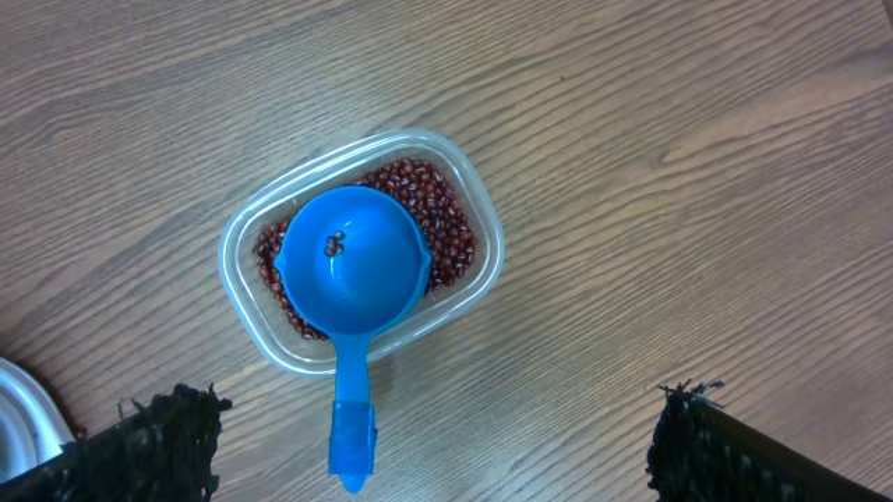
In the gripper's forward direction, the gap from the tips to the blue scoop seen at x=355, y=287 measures 17.5 centimeters.
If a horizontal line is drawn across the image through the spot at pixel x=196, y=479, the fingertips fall above it.
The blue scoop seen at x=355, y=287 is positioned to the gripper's left.
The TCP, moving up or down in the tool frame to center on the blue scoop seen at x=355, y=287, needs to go 6.9 centimeters down.
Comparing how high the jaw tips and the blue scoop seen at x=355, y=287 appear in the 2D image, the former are lower.
